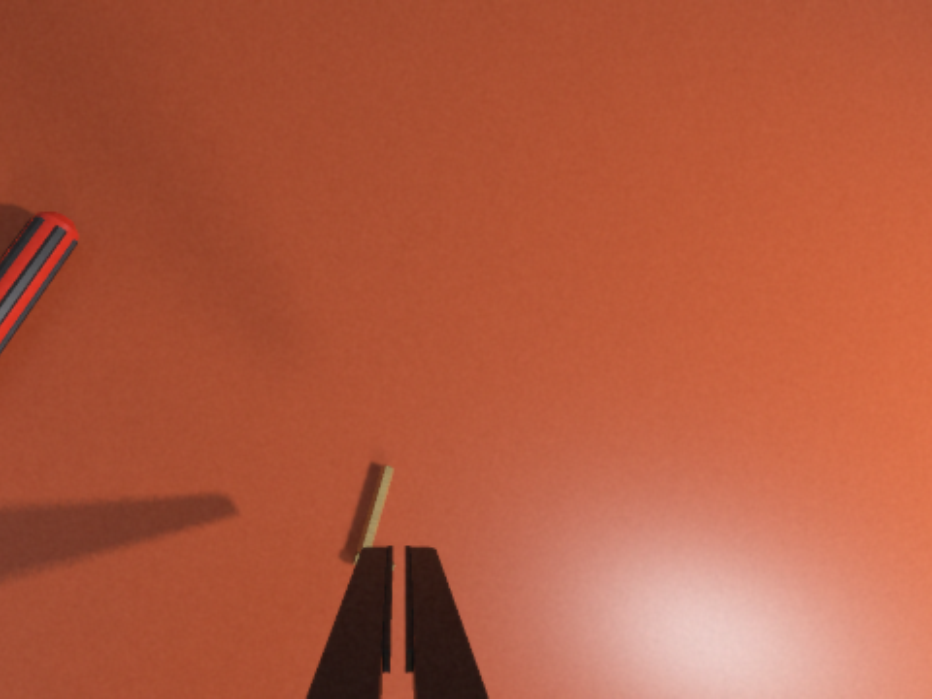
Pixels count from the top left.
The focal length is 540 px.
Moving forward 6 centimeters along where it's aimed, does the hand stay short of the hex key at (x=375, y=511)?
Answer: nope
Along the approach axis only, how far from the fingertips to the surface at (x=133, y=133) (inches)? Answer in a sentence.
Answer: Moving straight along its axis, the tool tip reaches the level of the surface at (x=133, y=133) after 3.4 inches.
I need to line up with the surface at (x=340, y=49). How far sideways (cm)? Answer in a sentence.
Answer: The lateral shift required before the jaws line up with the surface at (x=340, y=49) is 2.6 centimeters left.
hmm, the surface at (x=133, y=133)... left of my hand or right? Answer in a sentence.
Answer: To bring the tool in line with the surface at (x=133, y=133), nudge it left.
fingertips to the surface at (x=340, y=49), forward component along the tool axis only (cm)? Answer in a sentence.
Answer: The forward distance from the fingertips along the gripper's axis to the surface at (x=340, y=49) is 13.4 centimeters.
